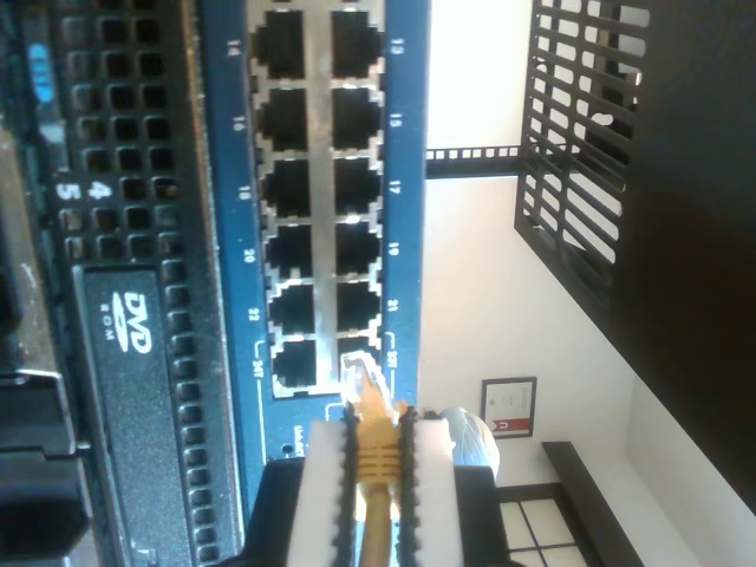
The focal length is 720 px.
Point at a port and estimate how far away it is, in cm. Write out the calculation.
Pixel: (358, 182)
Endpoints: (356, 160), (358, 213)
Apparent size = √((358 − 356)² + (213 − 160)²) = 53 px
Actual size ≈ 1.1 cm
Depth = focal length × actual size ÷ apparent size = 720 × 1.1 ÷ 53 = 14.9 cm
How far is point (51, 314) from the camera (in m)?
0.142
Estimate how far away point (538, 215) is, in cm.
56.6
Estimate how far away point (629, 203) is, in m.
0.399
